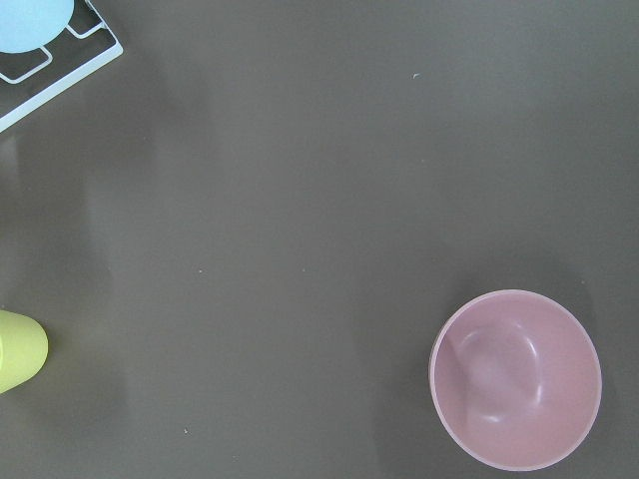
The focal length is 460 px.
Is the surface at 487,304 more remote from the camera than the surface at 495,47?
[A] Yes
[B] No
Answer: [B] No
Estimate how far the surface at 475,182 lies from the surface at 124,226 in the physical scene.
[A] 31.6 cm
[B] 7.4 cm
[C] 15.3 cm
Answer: [A] 31.6 cm
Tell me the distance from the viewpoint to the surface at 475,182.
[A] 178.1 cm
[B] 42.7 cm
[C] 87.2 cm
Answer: [B] 42.7 cm
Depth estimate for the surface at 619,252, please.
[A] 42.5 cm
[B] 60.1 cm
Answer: [A] 42.5 cm
